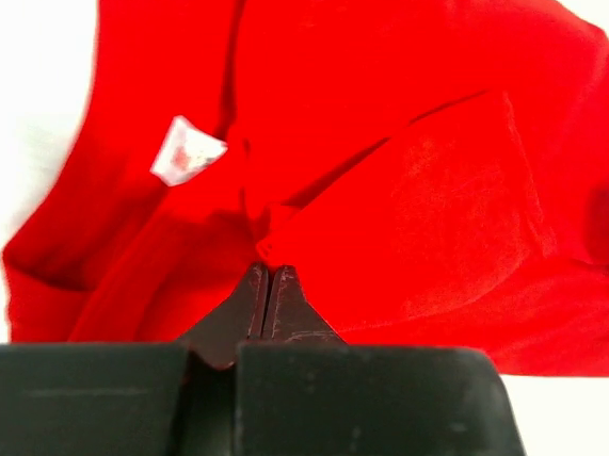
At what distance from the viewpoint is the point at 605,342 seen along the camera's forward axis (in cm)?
37.2

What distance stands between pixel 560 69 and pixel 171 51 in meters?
0.188

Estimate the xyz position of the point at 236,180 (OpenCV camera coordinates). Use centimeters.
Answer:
(-2.8, -2.0, 17.2)

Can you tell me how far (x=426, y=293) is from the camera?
0.227m

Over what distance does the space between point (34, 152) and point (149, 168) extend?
0.131ft

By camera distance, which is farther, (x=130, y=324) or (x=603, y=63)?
(x=603, y=63)

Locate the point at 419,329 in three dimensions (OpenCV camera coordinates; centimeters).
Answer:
(7.4, 6.5, 27.1)

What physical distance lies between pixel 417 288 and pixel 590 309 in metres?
0.196

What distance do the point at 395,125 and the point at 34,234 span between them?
0.157m

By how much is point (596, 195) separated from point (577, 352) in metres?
0.165

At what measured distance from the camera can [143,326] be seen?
0.173 meters

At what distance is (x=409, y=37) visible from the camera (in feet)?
0.553

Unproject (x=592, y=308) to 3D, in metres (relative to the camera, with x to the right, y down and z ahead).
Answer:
(0.224, 0.063, 0.330)

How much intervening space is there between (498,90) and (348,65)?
0.085 metres

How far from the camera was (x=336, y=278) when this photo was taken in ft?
0.687

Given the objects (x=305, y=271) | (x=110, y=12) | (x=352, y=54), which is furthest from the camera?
(x=305, y=271)

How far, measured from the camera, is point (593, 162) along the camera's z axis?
25.8 centimetres

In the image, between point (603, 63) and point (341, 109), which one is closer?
point (341, 109)

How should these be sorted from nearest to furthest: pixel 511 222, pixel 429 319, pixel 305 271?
pixel 305 271 < pixel 511 222 < pixel 429 319

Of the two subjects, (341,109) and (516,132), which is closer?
(341,109)

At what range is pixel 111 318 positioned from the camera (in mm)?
164

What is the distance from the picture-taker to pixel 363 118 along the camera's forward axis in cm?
18.3

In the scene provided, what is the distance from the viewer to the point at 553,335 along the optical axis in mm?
333
